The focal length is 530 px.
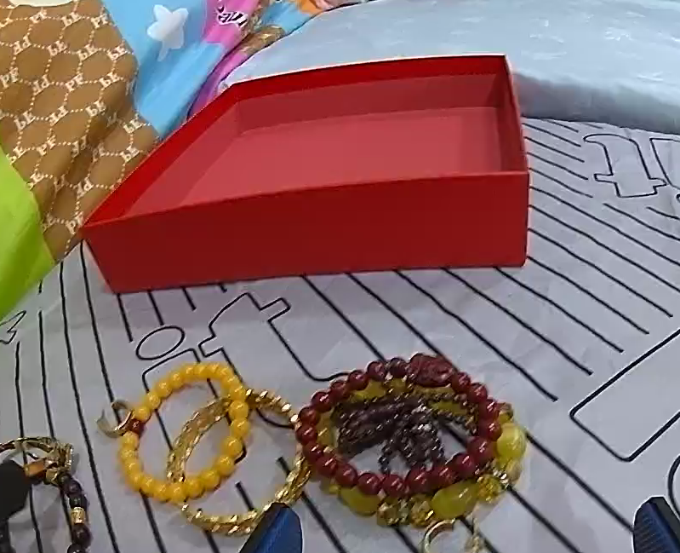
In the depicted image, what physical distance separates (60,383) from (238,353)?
0.107 meters

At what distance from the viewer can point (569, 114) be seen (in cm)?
38.9

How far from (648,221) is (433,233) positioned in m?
0.128

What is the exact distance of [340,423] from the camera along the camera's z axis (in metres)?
0.186

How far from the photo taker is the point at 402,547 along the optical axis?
0.479 ft

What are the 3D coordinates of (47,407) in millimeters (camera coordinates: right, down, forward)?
(-155, 57, 238)

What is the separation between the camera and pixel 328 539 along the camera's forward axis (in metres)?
0.154

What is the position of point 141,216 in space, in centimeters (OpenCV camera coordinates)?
(-10.5, -3.4, 26.4)

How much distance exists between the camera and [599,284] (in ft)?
0.726

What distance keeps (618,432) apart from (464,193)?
0.390 feet

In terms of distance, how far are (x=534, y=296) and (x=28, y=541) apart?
24.9 cm

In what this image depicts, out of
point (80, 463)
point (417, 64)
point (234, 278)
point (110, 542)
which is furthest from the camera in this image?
point (417, 64)

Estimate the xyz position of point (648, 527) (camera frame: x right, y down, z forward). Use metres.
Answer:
(0.063, 0.052, 0.087)

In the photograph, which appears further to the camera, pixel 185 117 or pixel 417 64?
pixel 185 117

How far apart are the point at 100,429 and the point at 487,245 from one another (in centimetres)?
19.7

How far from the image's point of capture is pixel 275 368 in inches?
8.74

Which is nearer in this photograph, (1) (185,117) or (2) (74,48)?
(2) (74,48)

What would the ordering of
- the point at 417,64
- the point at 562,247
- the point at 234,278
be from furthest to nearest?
the point at 417,64 > the point at 234,278 > the point at 562,247

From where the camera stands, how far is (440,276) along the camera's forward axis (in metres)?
0.248

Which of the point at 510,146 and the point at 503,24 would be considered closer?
the point at 510,146

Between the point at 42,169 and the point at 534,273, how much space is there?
0.359 metres

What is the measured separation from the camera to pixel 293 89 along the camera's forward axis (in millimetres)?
453

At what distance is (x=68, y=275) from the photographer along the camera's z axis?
340 mm
